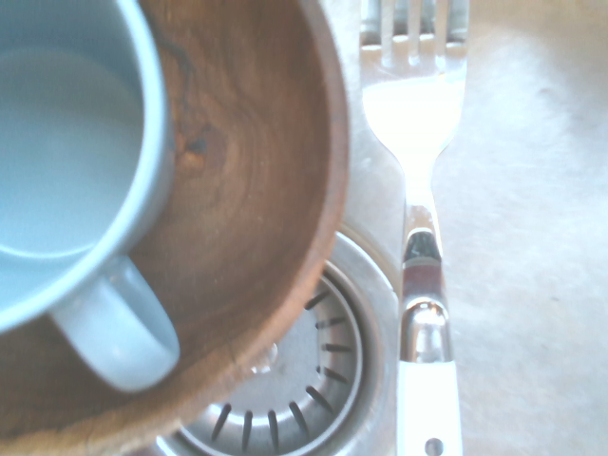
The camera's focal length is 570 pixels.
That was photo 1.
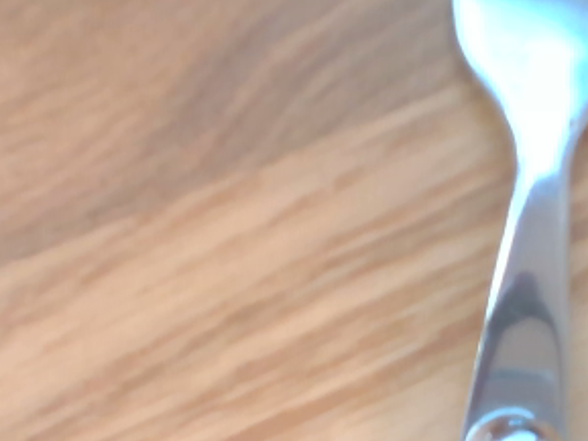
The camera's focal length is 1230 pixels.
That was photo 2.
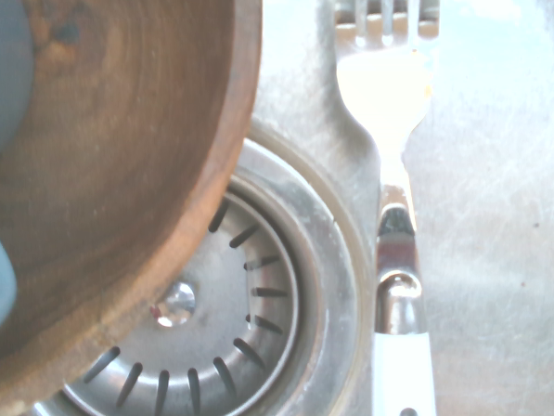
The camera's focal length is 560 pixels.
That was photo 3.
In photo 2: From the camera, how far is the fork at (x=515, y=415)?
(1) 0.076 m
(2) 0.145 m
2
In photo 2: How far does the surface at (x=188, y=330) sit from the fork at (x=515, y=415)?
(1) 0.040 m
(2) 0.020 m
1
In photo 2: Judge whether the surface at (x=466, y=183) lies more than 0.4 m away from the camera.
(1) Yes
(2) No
2
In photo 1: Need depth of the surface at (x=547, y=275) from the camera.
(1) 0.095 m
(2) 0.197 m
2
